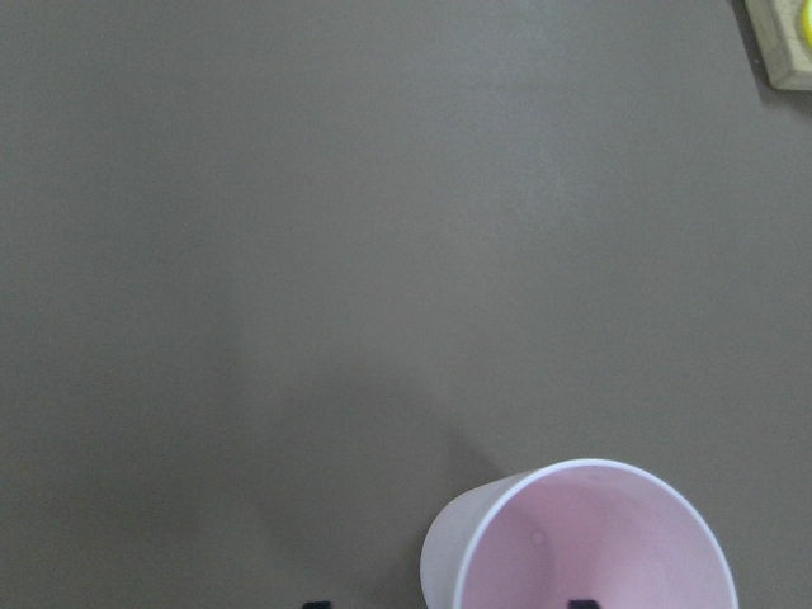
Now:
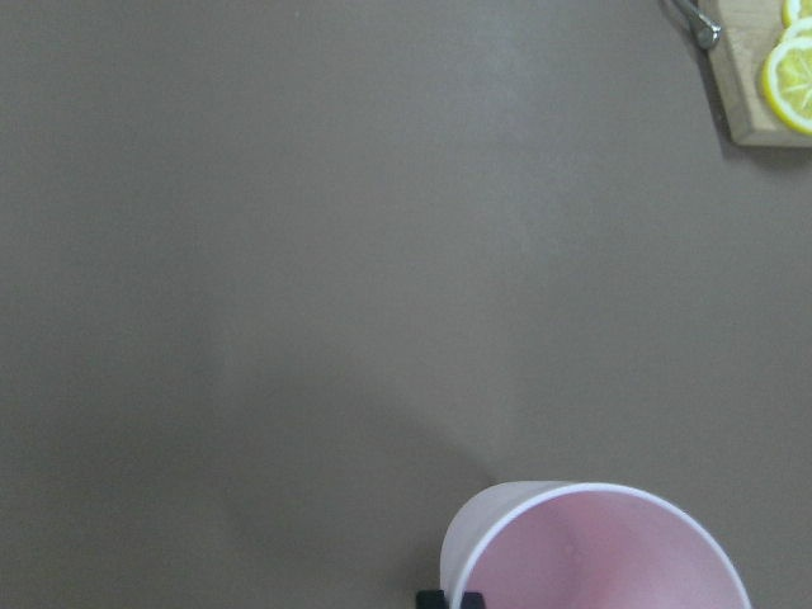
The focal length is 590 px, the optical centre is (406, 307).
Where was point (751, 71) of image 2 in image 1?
[791, 12]
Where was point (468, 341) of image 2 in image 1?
[497, 289]
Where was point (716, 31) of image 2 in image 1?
out of view
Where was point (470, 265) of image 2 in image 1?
[497, 211]
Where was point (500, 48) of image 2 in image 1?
out of view
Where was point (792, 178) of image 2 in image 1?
out of view
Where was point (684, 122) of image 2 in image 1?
[720, 65]
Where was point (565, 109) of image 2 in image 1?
[595, 51]
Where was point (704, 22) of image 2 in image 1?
out of view
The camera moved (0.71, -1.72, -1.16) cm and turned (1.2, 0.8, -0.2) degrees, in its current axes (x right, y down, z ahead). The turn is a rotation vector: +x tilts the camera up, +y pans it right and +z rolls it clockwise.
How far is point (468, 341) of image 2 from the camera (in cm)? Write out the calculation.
Same point in image 1: (497, 289)
Lens distortion: small
With the camera's turn undone = (497, 289) rotated by (-1.2, -0.8, 0.2) degrees = (489, 302)
Parallax in y = 302 - 341 = -39 px
Pixels from centre = 302 - 307 = -5 px
Depth = (focal length * move down - pixels from centre * move ahead) / parallax = (590 * (-1.72) - (-5) * (-1.16)) / (-39) = (-1014.8 - 5.8) / (-39) = -1020.6 / (-39) = 26.2 cm
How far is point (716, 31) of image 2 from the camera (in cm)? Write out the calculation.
Same point in image 1: out of view, so can't triangulate
Estimated depth ≈ 32.9 cm
